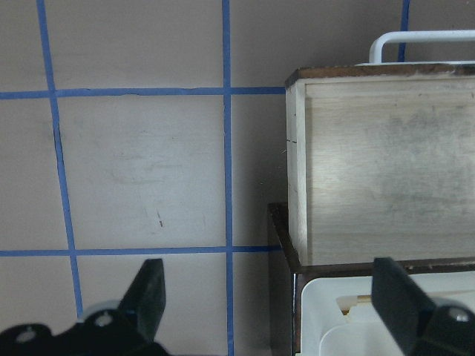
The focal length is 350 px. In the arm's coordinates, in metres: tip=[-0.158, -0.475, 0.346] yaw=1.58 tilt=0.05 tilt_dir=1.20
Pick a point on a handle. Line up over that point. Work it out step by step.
Handle: at (459, 35)
Spot straight below the gripper: (246, 151)
Error right in the picture ~ 0.234 m
Error up in the picture ~ 0.139 m
Picture right, in the arm's axes = (cos(yaw), sin(yaw)) = (cos(1.58), sin(1.58)) = (-0.009, 1.000)
Picture up, in the arm's axes = (-sin(yaw), cos(yaw)) = (-1.000, -0.009)
Move = error right * picture right + error up * picture up = 0.234 * (-0.009, 1.000) + 0.139 * (-1.000, -0.009) = (-0.141, 0.233) m
Goal = tip + move = (-0.158, -0.475) + (-0.141, 0.233) = (-0.299, -0.242) m
Distance to move = sqrt((-0.141)**2 + 0.233**2) = 0.272 m
Lined up before moving (within 0.02 m)? 0.272 >= 0.02, so no
